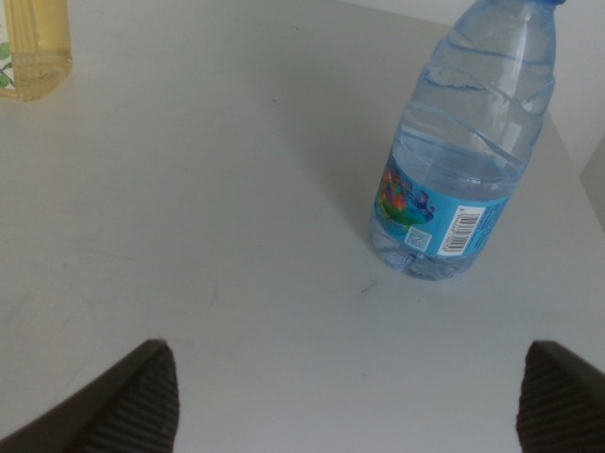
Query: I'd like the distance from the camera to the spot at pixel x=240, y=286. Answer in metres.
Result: about 0.281 m
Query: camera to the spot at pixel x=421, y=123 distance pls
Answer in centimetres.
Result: about 26.5 cm
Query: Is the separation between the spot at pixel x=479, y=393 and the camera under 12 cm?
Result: no
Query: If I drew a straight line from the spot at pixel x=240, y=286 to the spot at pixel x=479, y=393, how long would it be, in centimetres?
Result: about 12.3 cm
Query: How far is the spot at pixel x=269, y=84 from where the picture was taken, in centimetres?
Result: about 42.7 cm
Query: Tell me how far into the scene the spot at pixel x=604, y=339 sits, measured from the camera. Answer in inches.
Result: about 11.8 in
